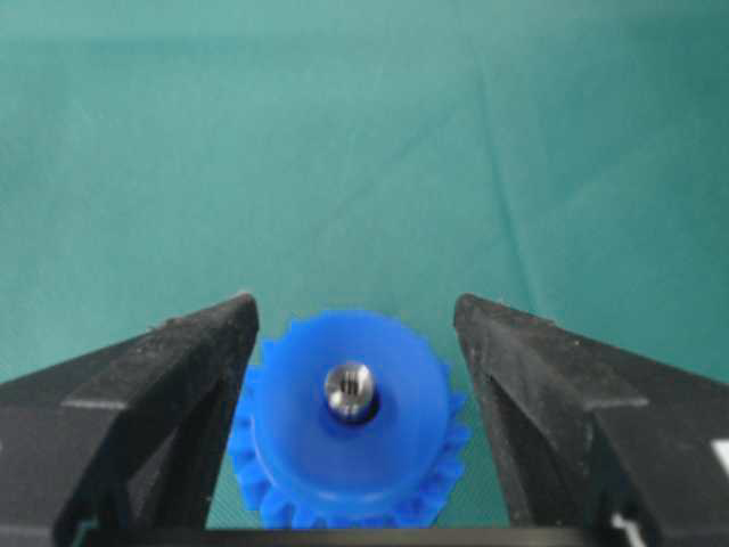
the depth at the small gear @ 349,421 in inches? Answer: Approximately 7.2 in.
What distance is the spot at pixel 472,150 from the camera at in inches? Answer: Roughly 11.2 in from the viewpoint.
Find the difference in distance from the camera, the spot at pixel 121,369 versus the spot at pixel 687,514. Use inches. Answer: Estimated 0.9 in.
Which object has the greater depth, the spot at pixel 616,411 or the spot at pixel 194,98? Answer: Looks like the spot at pixel 194,98.
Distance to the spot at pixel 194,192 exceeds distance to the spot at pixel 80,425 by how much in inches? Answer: The spot at pixel 194,192 is 7.1 in farther back.
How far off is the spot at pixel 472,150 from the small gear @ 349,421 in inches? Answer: It's about 5.5 in.
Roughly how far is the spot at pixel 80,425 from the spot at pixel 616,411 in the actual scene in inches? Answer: Straight line: 2.4 in.
